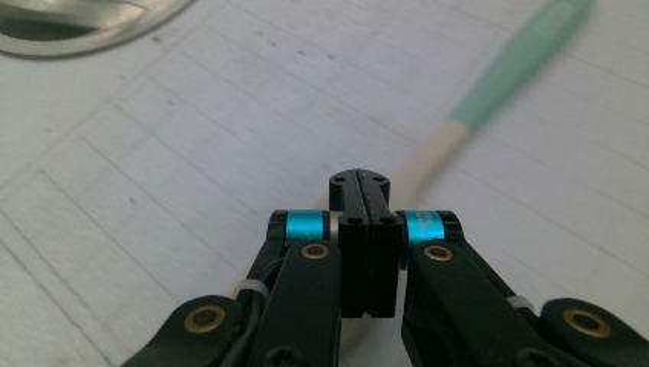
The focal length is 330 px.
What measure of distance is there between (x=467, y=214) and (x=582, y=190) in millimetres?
44

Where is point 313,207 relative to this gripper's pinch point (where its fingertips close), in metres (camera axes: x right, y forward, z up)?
(-0.014, 0.009, -0.001)

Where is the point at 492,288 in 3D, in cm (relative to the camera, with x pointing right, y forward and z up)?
(2.9, 5.8, -1.8)

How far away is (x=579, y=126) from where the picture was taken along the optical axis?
13.2cm

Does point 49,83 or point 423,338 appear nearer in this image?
point 423,338

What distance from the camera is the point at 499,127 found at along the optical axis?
134 mm

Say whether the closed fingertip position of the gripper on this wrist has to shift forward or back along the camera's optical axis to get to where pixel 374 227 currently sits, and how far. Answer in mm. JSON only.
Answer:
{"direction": "back", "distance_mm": 38}

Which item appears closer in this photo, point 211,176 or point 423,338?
point 423,338

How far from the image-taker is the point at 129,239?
12.1 centimetres

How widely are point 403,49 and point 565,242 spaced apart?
0.340ft

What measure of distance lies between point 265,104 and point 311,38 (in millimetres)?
44

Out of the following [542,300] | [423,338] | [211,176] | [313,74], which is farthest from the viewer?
[313,74]

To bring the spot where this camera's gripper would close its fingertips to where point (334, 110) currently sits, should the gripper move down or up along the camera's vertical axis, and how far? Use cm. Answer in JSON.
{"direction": "up", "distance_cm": 3.8}

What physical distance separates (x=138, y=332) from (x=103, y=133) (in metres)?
0.09

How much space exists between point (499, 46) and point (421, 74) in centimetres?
4.1

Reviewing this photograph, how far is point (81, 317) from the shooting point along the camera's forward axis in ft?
0.36

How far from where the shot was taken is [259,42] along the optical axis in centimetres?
16.2

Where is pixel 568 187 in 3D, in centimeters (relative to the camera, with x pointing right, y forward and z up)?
(9.0, 12.1, -0.1)

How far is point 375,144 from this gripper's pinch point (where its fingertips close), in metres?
0.03

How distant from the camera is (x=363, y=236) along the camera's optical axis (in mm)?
76

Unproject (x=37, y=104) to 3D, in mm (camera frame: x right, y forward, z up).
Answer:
(-132, 152, 36)

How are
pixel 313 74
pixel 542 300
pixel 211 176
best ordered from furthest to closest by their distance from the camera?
1. pixel 313 74
2. pixel 211 176
3. pixel 542 300

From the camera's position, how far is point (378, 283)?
0.252 ft

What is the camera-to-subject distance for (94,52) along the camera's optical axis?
0.541ft

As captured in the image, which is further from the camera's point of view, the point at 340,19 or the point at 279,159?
the point at 340,19

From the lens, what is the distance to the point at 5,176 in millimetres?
135

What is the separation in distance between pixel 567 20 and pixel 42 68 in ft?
0.84
